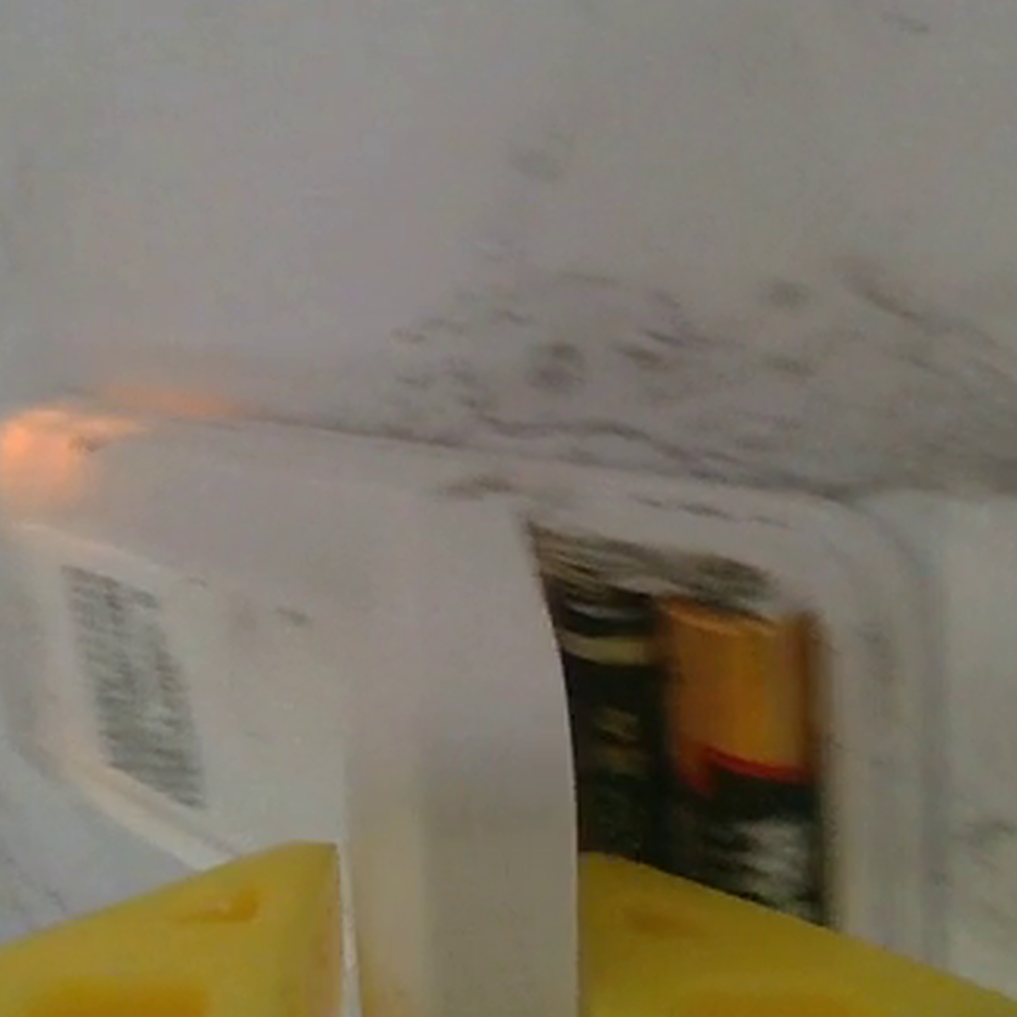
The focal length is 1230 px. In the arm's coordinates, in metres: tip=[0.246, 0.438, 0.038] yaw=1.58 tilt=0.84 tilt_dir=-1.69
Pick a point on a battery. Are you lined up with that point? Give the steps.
Battery: pixel (740, 669)
Going straight down, the gripper lands at: (643, 791)
Gap right in the picture ≈ 0.014 m
Gap up in the picture ≈ 0.021 m
Picture right, in the arm's axes = (cos(yaw), sin(yaw)) = (cos(1.58), sin(1.58)) = (-0.009, 1.000)
Picture up, in the arm's axes = (-sin(yaw), cos(yaw)) = (-1.000, -0.009)
Move = gap right × picture right + gap up × picture up = 0.014 × (-0.009, 1.000) + 0.021 × (-1.000, -0.009) = (-0.021, 0.014) m
New position = tip + move = (0.246, 0.438) + (-0.021, 0.014) = (0.225, 0.452) m
Distance to move = √((-0.021)² + 0.014²) = 0.025 m
Lined up (within 0.02 m)? 0.025 ≥ 0.02, so no
